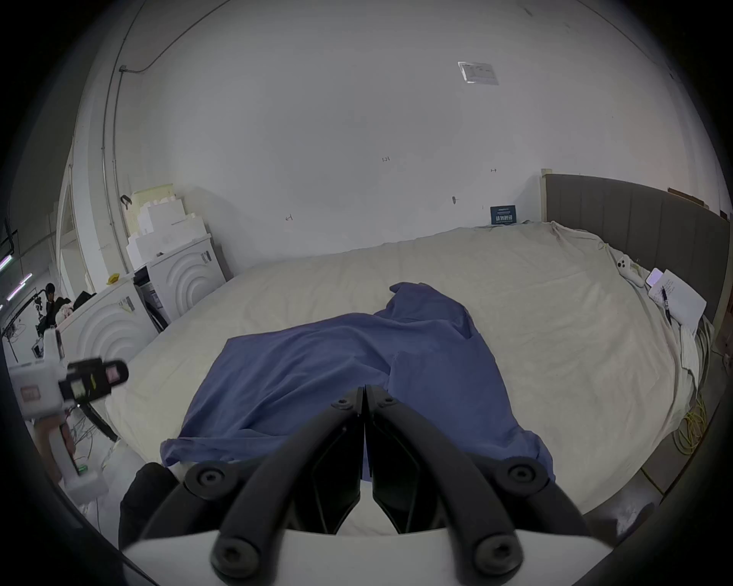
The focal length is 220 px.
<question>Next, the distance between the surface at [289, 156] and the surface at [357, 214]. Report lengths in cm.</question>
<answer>54.7</answer>
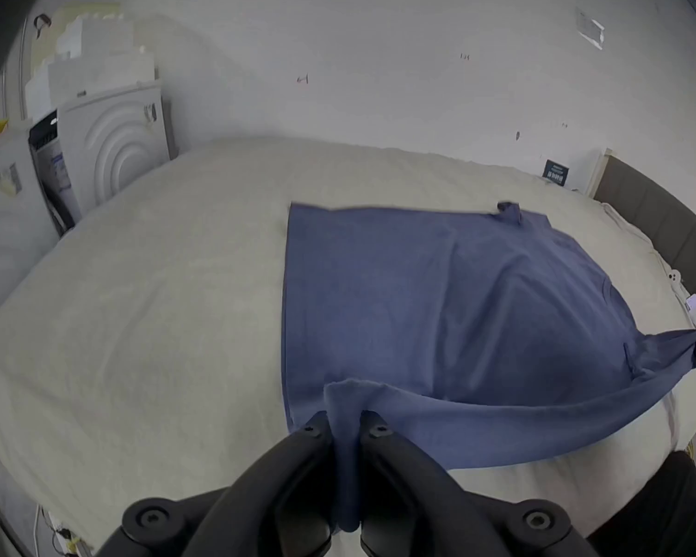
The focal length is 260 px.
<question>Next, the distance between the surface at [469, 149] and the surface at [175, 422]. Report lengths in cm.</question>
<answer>132.3</answer>
